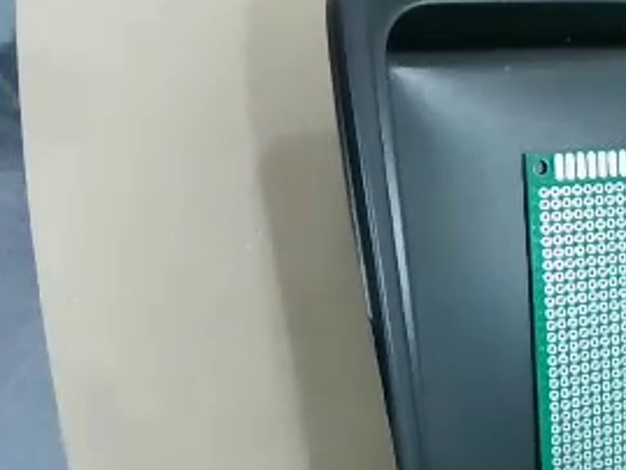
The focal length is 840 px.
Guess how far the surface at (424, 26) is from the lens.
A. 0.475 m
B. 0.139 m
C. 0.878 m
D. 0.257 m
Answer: B. 0.139 m
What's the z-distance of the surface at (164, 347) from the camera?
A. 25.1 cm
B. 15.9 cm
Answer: B. 15.9 cm
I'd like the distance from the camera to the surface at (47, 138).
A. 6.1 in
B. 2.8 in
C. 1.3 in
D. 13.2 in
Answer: A. 6.1 in
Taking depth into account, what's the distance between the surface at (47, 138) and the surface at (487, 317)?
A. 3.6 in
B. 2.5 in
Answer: A. 3.6 in
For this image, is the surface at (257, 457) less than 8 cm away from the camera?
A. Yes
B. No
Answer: B. No
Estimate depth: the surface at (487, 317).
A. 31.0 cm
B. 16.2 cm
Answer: B. 16.2 cm
